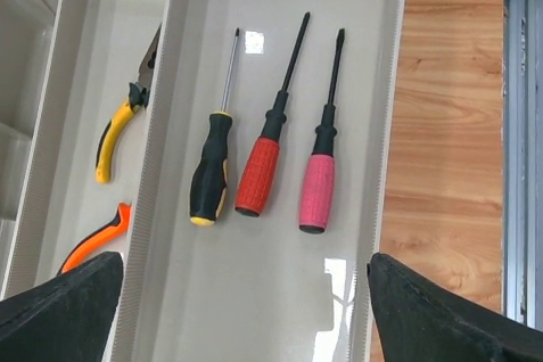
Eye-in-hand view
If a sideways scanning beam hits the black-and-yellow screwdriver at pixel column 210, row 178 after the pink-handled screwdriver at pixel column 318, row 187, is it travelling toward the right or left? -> left
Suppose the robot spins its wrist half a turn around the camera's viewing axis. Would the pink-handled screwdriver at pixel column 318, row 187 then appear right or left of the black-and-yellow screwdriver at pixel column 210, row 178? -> left
